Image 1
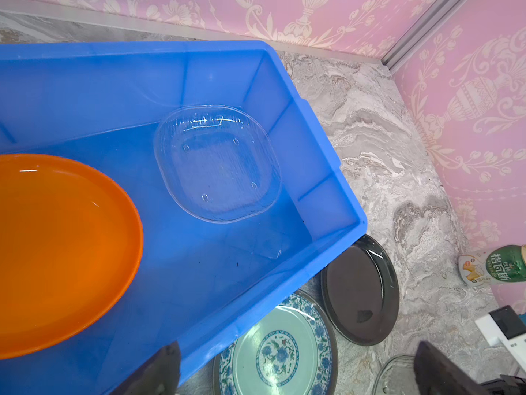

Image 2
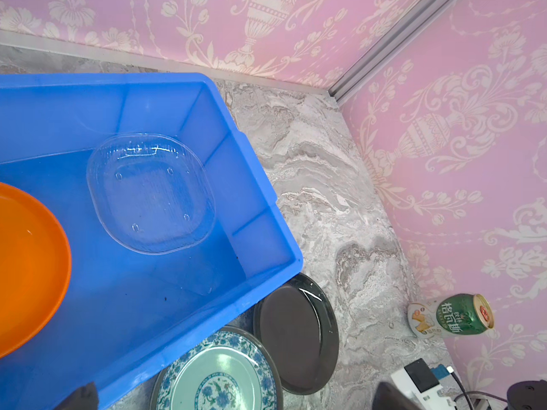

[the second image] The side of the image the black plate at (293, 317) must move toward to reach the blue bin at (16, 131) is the left.
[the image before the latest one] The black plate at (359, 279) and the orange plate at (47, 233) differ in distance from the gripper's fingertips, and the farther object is the black plate.
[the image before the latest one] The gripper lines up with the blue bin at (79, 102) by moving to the left.
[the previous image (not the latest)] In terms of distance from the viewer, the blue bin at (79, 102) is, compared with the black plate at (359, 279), closer.
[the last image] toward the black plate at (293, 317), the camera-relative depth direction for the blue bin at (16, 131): farther
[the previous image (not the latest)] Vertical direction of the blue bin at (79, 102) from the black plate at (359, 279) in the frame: up
